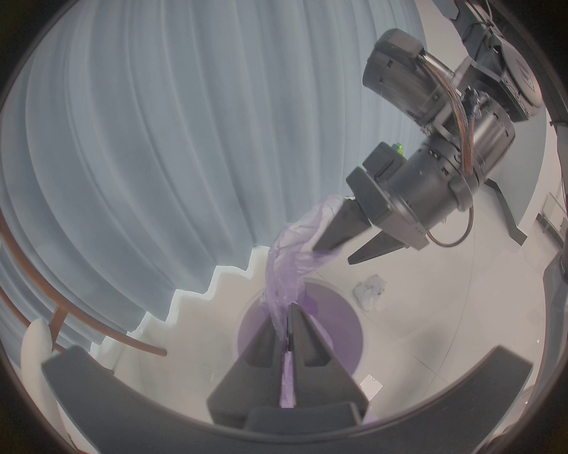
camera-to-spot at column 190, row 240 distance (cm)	47.7
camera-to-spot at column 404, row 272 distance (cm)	47.9
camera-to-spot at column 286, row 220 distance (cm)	70.1
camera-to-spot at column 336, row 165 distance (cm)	64.9
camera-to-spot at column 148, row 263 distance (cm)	42.7
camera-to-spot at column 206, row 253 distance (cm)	56.1
